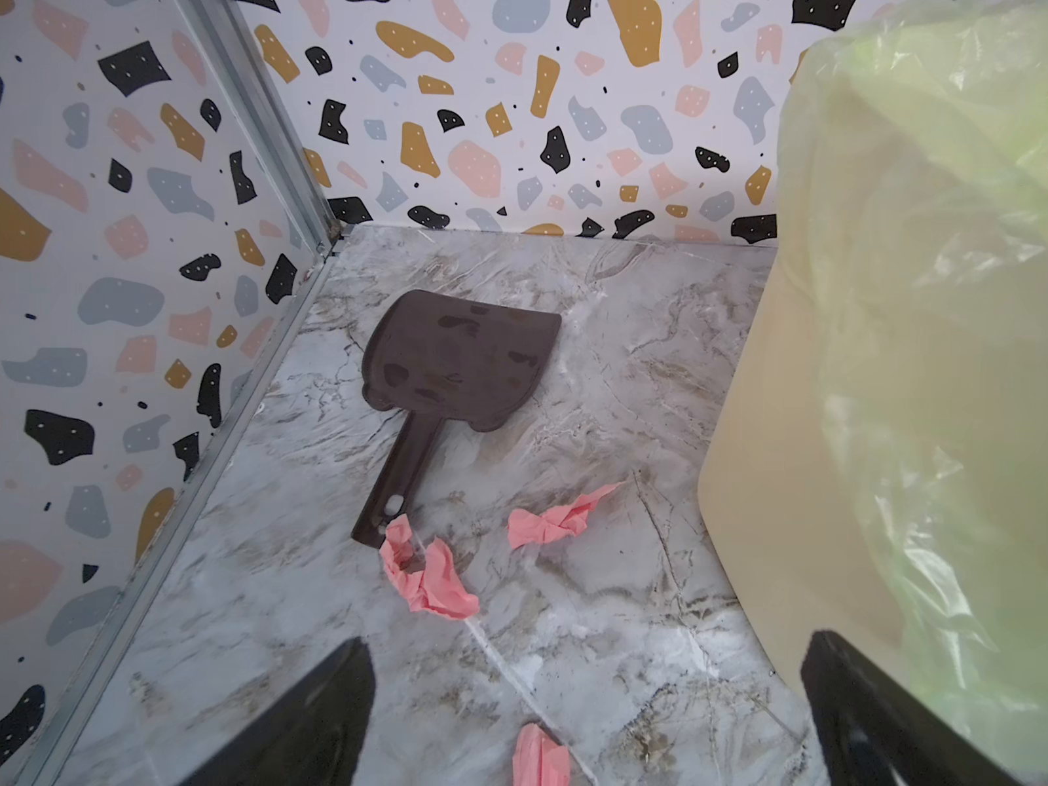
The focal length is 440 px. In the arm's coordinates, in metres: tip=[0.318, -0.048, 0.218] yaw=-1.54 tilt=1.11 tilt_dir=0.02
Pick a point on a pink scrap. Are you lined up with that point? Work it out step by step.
Pink scrap: pixel (431, 587)
Going straight down, the gripper lands at: (573, 737)
Gap right in the picture ≈ -0.093 m
Gap up in the picture ≈ 0.075 m
Picture right, in the arm's axes = (cos(yaw), sin(yaw)) = (cos(-1.54), sin(-1.54)) = (0.031, -1.000)
Picture up, in the arm's axes = (-sin(yaw), cos(yaw)) = (1.000, 0.031)
Move = gap right · picture right + gap up · picture up = -0.093 · (0.031, -1.000) + 0.075 · (1.000, 0.031) = (0.072, 0.095) m
Target = tip + move = (0.318, -0.048) + (0.072, 0.095) = (0.390, 0.047) m
Length of the move = √(0.072² + 0.095²) = 0.119 m
Lined up (within 0.02 m)? 0.119 ≥ 0.02, so no
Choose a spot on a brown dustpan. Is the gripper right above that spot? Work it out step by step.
Brown dustpan: pixel (453, 355)
Going straight down, the gripper lands at: (573, 737)
Gap right in the picture ≈ -0.114 m
Gap up in the picture ≈ 0.271 m
Picture right, in the arm's axes = (cos(yaw), sin(yaw)) = (cos(-1.54), sin(-1.54)) = (0.031, -1.000)
Picture up, in the arm's axes = (-sin(yaw), cos(yaw)) = (1.000, 0.031)
Move = gap right · picture right + gap up · picture up = -0.114 · (0.031, -1.000) + 0.271 · (1.000, 0.031) = (0.267, 0.122) m
Target = tip + move = (0.318, -0.048) + (0.267, 0.122) = (0.585, 0.074) m
Length of the move = √(0.267² + 0.122²) = 0.294 m
Lined up (within 0.02 m)? 0.294 ≥ 0.02, so no
